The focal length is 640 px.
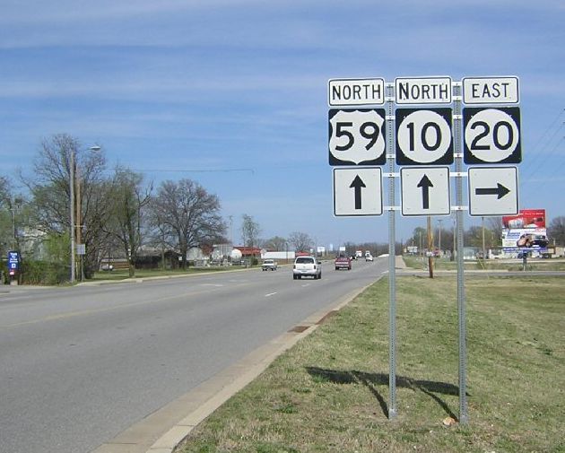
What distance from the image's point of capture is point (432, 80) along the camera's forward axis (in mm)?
6453

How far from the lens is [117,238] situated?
6894 centimetres

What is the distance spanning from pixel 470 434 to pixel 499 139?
2.86 meters

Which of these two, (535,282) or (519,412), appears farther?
(535,282)

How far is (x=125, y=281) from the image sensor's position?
50031 mm

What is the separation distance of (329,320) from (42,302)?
1229cm

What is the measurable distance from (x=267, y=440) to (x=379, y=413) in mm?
1532

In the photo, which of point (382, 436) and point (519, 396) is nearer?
point (382, 436)

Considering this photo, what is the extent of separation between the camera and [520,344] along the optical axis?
1405 centimetres

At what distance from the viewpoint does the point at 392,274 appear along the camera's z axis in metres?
6.21

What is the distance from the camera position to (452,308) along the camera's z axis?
21.1 metres

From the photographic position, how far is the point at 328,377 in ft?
27.9

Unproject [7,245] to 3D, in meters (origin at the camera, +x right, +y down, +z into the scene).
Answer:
(-23.85, 1.63, 55.66)

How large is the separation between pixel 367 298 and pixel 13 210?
43.3 m

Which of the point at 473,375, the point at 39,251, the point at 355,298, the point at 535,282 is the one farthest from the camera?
the point at 39,251

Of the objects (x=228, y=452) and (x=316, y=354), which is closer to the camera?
(x=228, y=452)

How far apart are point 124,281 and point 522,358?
41.4m

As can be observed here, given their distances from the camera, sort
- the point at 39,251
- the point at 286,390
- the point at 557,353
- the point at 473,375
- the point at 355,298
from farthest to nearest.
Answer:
the point at 39,251
the point at 355,298
the point at 557,353
the point at 473,375
the point at 286,390

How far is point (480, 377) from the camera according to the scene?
9.38m

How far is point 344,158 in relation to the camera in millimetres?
6480

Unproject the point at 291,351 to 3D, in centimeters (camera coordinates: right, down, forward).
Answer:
(16, 207, 1064)

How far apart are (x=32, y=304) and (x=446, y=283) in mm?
25432

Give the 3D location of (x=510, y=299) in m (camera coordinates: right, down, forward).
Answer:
(10.13, 3.23, 28.48)
